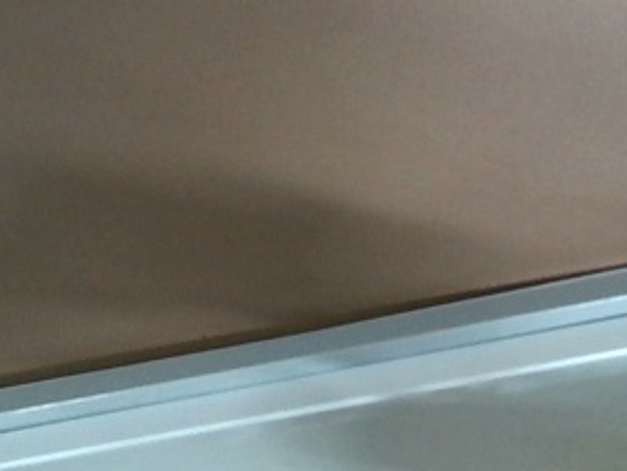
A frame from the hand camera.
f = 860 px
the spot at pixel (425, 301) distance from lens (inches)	8
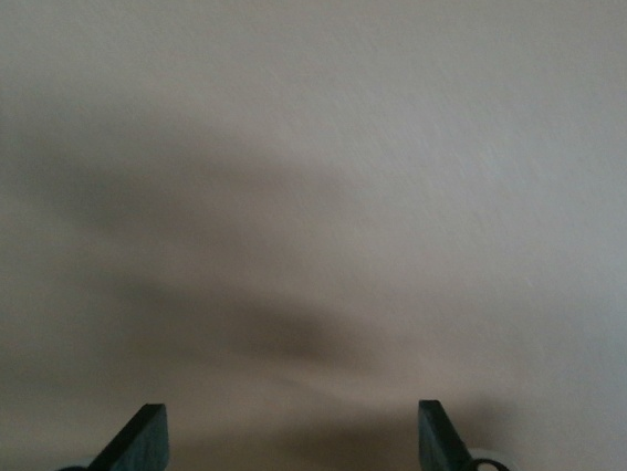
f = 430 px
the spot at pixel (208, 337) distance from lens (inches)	8
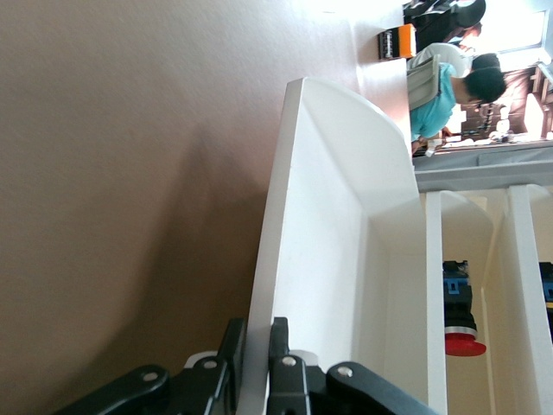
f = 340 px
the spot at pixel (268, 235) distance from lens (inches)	6
